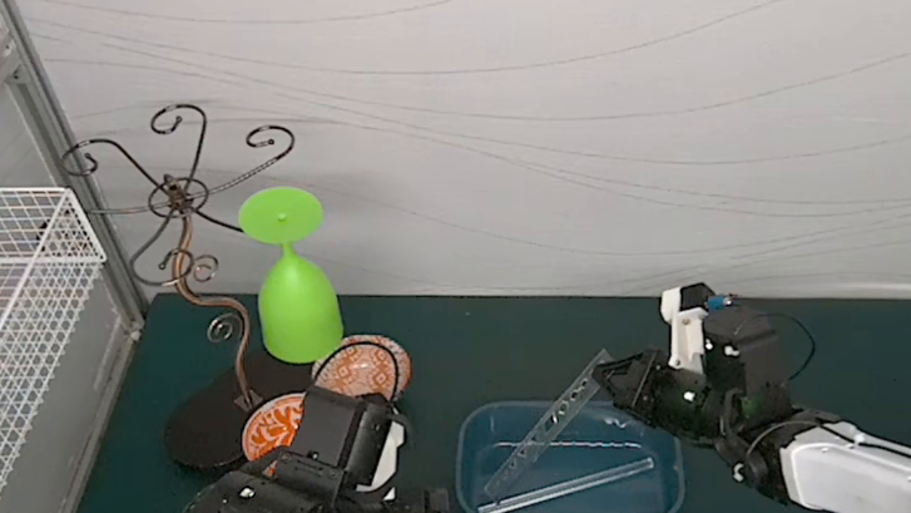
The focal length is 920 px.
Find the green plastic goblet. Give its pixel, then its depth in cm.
(300, 321), 92.1 cm
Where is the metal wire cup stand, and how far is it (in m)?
(207, 425), 1.074 m
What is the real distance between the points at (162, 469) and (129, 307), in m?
0.275
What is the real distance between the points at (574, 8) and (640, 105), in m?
0.142
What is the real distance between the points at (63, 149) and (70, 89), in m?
0.073
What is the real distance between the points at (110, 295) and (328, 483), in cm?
75.4
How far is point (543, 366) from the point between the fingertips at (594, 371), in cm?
17.7
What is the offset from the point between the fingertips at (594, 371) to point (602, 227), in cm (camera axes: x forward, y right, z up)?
22.5, 2.4, 19.0
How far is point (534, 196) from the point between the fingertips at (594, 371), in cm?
29.8
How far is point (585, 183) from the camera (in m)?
1.140
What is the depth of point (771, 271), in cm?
122.8
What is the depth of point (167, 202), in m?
0.885
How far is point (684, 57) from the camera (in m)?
0.996
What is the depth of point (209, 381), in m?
1.121
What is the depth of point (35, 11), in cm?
94.7
